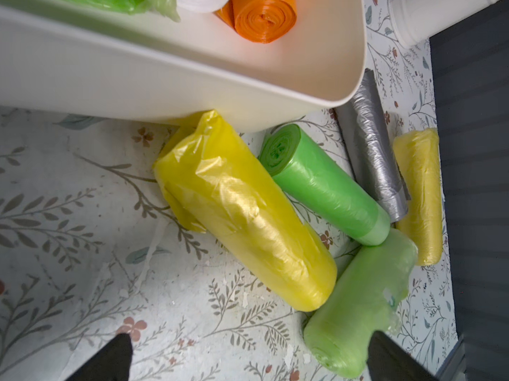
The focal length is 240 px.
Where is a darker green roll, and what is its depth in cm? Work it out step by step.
Location: (306, 173)
Edges: (307, 206), (343, 170)
Apparent size = sqrt((343 - 307)^2 + (206 - 170)^2) = 51 px
Physical size: about 3.9 cm
Depth = focal length * physical size / apparent size = 240 * 3.9 / 51 = 18.4 cm
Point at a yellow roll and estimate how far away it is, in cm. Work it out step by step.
Location: (415, 146)
Edges: (415, 131), (421, 265)
Apparent size = sqrt((421 - 415)^2 + (265 - 131)^2) = 134 px
Physical size: about 15.5 cm
Depth = focal length * physical size / apparent size = 240 * 15.5 / 134 = 27.8 cm
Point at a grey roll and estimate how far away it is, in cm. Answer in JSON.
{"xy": [360, 112], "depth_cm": 22.5}
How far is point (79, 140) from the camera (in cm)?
12.0
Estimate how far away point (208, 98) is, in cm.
10.2
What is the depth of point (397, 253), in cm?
22.9
